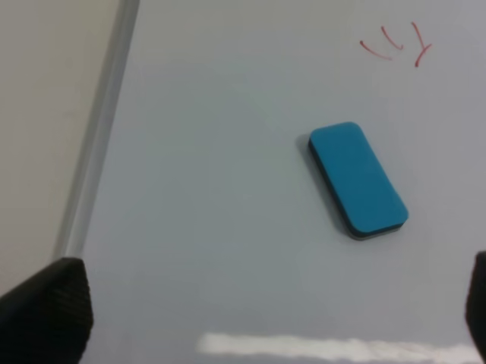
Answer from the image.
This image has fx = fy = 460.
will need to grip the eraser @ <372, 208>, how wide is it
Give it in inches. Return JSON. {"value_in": 2.0}
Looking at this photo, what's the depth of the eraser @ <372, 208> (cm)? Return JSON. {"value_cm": 38.0}
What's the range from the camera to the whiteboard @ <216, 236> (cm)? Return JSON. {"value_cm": 38.0}
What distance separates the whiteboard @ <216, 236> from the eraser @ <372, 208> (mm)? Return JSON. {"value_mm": 130}
